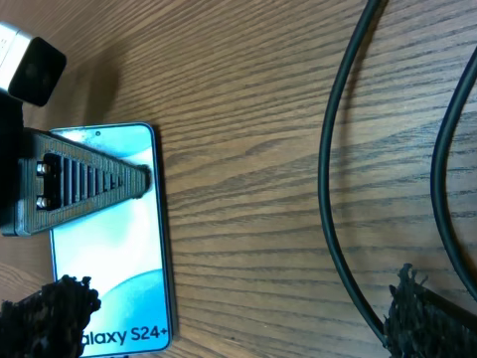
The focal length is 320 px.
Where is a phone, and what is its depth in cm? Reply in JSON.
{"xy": [109, 247], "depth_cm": 21.8}
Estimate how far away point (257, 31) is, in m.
0.172
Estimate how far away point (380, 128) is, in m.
0.138
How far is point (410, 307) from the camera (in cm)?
8.5
